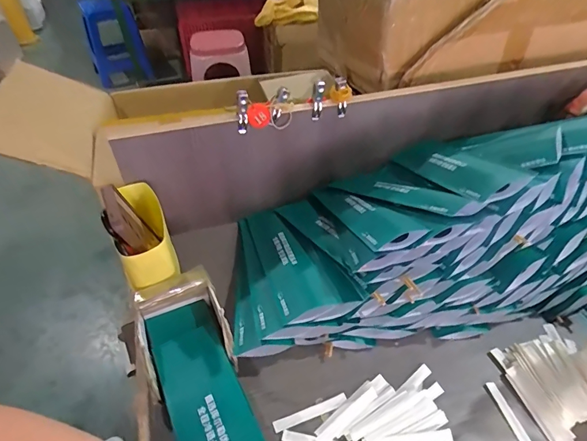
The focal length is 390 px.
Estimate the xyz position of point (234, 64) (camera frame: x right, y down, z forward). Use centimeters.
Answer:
(-28.9, -76.2, 191.8)

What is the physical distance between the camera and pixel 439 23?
0.681m

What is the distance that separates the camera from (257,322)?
0.496 meters

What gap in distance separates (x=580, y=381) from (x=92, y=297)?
137.1 cm

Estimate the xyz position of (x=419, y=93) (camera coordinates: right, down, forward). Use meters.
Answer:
(0.201, -0.203, 0.628)

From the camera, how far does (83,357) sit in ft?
4.002

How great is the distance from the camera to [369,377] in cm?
48.9

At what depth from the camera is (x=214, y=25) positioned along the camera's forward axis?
2169mm

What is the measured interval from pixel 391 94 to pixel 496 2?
25.3 centimetres

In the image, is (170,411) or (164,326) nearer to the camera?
(170,411)

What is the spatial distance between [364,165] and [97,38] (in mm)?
2420

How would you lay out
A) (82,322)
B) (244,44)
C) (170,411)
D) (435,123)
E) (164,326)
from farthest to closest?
(244,44)
(82,322)
(435,123)
(164,326)
(170,411)

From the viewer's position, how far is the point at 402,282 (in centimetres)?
48.4

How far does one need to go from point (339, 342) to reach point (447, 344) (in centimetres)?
14.5

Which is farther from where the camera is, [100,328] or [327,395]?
[100,328]

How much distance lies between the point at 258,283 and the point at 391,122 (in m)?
0.344

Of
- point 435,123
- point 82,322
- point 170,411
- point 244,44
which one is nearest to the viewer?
point 170,411

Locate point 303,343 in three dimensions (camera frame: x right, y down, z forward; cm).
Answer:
(1.3, 16.0, 51.1)

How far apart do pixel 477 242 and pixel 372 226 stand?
5.02 inches

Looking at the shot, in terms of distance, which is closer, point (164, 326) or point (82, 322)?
point (164, 326)

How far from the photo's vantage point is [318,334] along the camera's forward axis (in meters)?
0.490

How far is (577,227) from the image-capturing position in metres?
0.489

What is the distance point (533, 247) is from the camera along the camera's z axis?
488 millimetres
